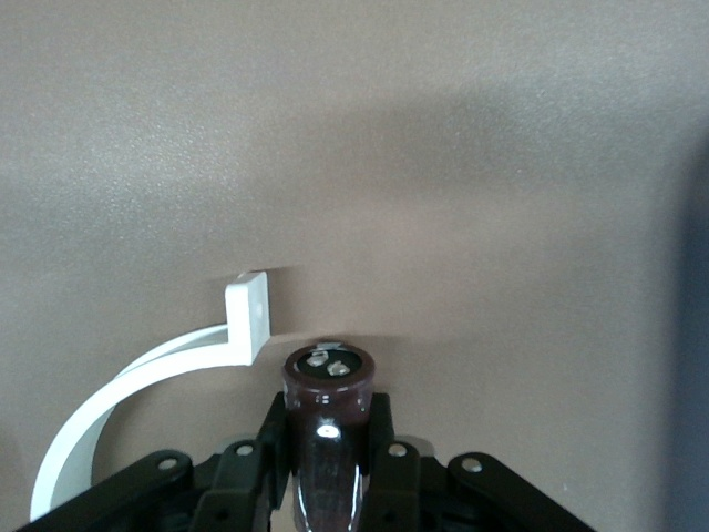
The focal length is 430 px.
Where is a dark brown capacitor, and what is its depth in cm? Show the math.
Position in the image: (328, 376)
Opposite edges: (293, 437), (366, 437)
Span in the image = 366 - 293 = 73 px
Actual span: about 2.3 cm
Distance from the camera = focal length * actual span / span in the image = 430 * 2.3 / 73 = 13.5 cm
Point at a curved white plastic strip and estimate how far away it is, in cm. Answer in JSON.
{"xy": [233, 344], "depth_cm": 13.1}
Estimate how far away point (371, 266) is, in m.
0.151
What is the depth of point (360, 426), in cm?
13.5
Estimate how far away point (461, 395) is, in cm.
16.4
